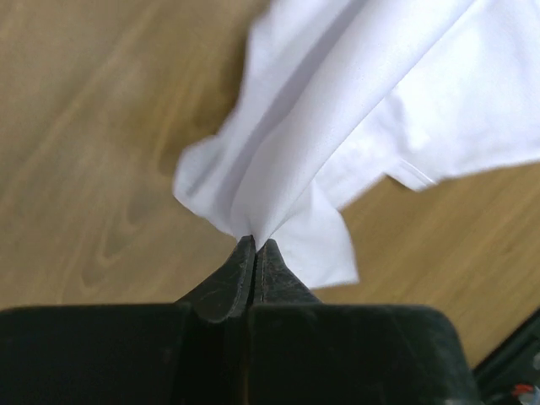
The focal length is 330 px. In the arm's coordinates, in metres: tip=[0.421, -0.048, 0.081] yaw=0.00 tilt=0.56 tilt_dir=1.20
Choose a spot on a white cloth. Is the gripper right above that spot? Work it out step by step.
White cloth: at (417, 92)
Going straight down, the gripper lands at: (240, 197)
Gap right in the image ≈ 0.111 m
Gap up in the image ≈ 0.062 m
Image right, in the arm's axes = (cos(yaw), sin(yaw)) = (cos(0.00), sin(0.00)) = (1.000, 0.000)
Image up, in the arm's axes = (-sin(yaw), cos(yaw)) = (0.000, 1.000)
Move = gap right × image right + gap up × image up = 0.111 × (1.000, 0.000) + 0.062 × (0.000, 1.000) = (0.111, 0.062) m
New position = tip + move = (0.421, -0.048) + (0.111, 0.062) = (0.532, 0.014) m
Distance to move = √(0.111² + 0.062²) = 0.127 m
Lined up (within 0.02 m)? 0.127 ≥ 0.02, so no
